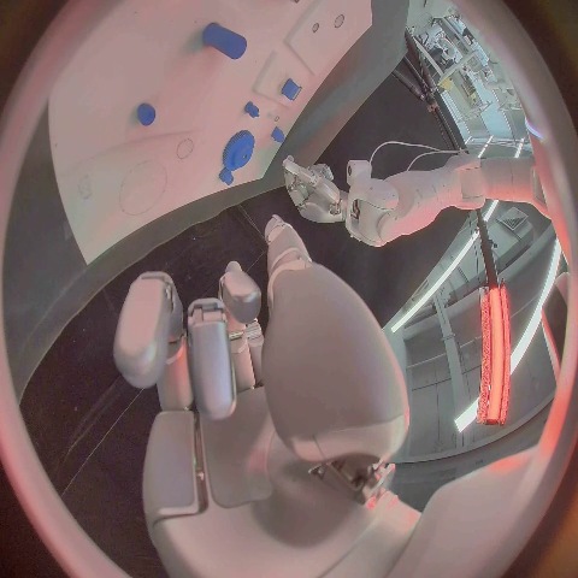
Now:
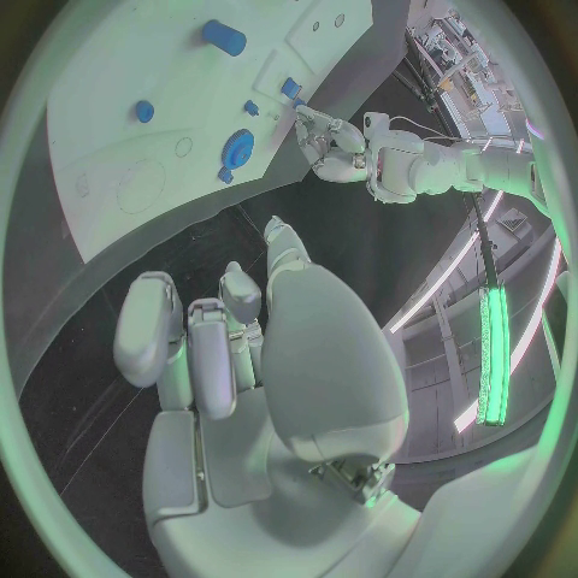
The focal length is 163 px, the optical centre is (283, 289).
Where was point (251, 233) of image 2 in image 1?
[251, 232]
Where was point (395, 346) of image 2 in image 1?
[396, 345]
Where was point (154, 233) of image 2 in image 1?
[156, 233]
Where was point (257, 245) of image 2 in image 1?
[257, 244]
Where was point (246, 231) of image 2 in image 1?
[246, 231]
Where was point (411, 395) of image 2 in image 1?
[412, 394]
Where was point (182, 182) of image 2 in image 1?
[183, 183]
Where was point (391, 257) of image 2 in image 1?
[392, 256]
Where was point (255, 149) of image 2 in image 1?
[256, 150]
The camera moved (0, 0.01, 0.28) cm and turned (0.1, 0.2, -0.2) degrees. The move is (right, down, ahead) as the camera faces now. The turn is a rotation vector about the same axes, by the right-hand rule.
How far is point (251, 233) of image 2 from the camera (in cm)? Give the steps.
In image 1: (251, 232)
Lens distortion: too large to triangulate
Depth by eye ≈ 90.9 cm
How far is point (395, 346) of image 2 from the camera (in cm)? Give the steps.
In image 1: (396, 345)
Lens distortion: too large to triangulate
Depth by eye ≈ 218.2 cm
